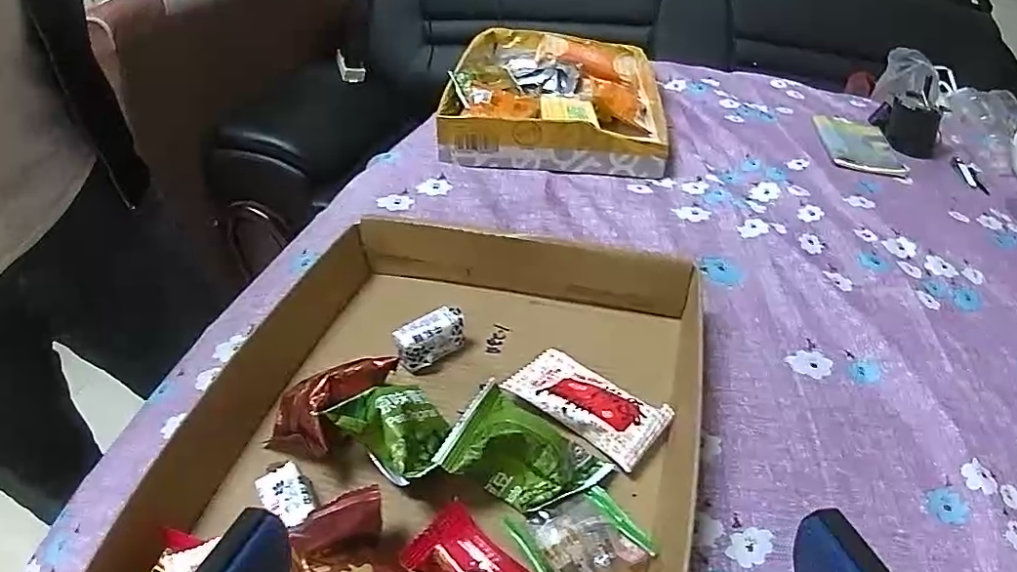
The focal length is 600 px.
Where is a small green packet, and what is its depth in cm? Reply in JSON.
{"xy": [394, 424], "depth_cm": 22.2}
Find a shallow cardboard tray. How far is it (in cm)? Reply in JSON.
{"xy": [628, 313], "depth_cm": 33.3}
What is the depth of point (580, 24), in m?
1.37
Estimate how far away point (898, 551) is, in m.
0.22
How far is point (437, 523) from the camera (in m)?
0.21
